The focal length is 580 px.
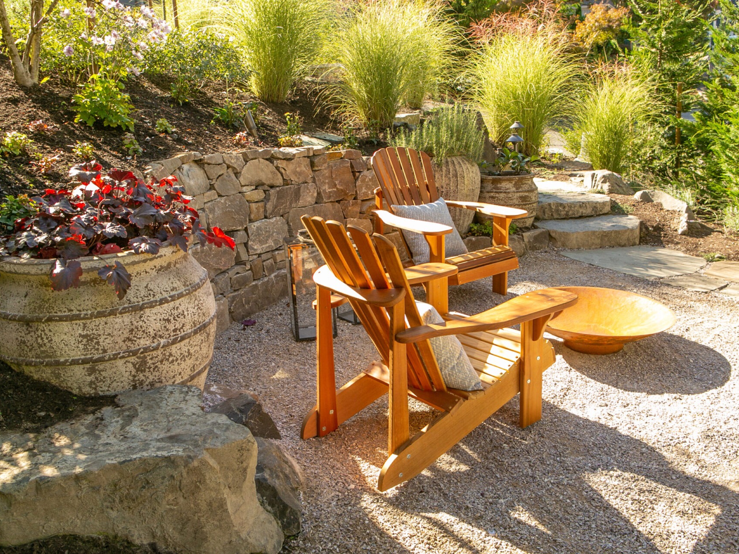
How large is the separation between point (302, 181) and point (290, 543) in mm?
2730

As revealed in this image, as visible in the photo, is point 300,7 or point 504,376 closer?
point 504,376

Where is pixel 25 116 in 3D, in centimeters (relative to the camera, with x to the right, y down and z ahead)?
(-190, -89, 321)

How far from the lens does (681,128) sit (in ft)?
21.8

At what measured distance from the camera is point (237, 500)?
162 centimetres

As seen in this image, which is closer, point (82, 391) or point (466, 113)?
point (82, 391)

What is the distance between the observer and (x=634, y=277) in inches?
170

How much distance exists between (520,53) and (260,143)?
3.14 meters

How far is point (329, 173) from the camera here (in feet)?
13.8

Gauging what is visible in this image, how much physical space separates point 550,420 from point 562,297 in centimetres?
60

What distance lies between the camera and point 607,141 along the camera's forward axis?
646 centimetres

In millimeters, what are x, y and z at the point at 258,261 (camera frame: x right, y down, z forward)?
(-729, -104, 3801)

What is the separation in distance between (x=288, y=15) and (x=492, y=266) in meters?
2.59

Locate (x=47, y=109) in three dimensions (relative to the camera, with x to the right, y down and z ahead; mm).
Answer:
(-1858, -967, 3351)

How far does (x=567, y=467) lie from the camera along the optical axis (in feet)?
7.13

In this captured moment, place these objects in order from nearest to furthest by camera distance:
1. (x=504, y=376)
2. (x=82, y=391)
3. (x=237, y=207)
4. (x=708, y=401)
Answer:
(x=82, y=391) < (x=504, y=376) < (x=708, y=401) < (x=237, y=207)

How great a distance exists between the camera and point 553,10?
36.0 ft

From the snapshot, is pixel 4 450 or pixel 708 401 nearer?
pixel 4 450

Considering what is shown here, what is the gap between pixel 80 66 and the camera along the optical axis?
3.84m

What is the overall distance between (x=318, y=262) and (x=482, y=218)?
1.69 m

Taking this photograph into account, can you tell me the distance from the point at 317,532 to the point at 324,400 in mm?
605

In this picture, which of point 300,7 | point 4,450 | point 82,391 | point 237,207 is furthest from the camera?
point 300,7

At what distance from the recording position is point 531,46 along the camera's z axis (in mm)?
5915
